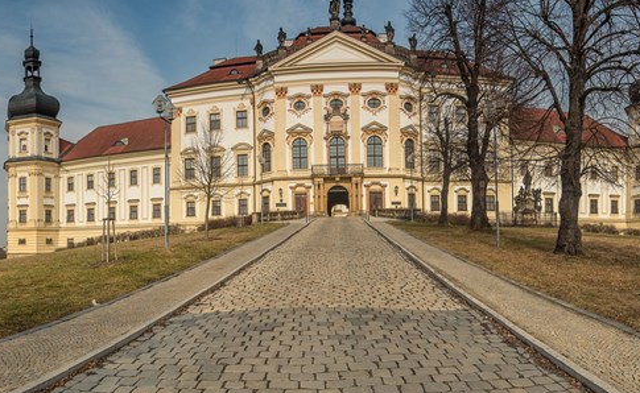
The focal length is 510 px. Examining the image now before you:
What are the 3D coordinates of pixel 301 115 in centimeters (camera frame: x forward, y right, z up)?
(4927, -171, 788)

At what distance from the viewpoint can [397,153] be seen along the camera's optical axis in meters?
48.1

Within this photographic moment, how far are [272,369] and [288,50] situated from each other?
48597mm

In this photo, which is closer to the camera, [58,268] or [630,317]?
[630,317]

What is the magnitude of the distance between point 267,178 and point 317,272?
1502 inches

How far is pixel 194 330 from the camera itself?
741 cm

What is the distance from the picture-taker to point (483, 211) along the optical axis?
25069 mm

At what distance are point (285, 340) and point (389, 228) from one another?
2124 centimetres

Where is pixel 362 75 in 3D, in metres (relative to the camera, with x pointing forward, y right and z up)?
(48.51, 4.12, 11.65)

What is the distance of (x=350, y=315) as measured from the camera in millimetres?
7839

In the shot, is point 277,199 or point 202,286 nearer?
point 202,286

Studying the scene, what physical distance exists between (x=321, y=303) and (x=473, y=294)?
288 cm

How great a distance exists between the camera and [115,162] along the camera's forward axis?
62.8 m

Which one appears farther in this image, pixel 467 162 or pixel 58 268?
pixel 467 162

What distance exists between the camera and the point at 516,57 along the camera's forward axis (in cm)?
1549

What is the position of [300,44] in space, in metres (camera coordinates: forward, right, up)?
(54.57, -2.06, 16.46)

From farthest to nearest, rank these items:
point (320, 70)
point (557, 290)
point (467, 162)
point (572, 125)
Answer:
point (320, 70), point (467, 162), point (572, 125), point (557, 290)

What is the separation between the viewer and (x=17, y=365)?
5.90 meters

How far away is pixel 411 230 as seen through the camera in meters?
26.4

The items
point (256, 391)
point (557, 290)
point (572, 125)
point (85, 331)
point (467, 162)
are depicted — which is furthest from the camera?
point (467, 162)

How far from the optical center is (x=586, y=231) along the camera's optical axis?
36.6 meters

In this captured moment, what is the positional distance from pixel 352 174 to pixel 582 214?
2737cm

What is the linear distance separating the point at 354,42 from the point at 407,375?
1810 inches
